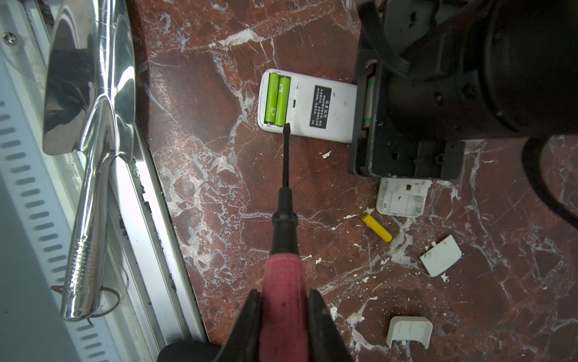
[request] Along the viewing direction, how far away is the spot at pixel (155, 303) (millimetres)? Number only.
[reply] 229
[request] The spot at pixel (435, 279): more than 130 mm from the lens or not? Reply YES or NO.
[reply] YES
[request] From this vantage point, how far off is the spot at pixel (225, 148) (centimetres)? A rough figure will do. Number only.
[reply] 22
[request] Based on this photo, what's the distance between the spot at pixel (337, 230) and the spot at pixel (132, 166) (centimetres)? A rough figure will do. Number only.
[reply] 23
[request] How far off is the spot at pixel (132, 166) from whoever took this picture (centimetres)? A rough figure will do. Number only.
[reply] 21
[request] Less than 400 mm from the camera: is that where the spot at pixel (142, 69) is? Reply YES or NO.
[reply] YES
